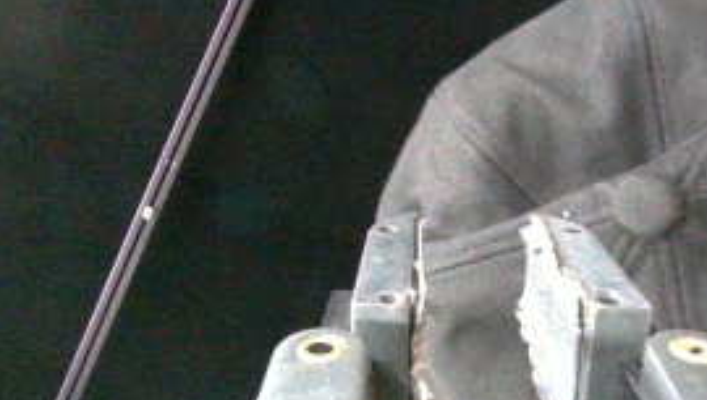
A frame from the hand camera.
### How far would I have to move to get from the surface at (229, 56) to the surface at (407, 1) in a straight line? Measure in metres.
0.37 m

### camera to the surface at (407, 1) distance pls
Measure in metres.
1.18 m

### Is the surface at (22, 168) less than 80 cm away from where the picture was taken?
No

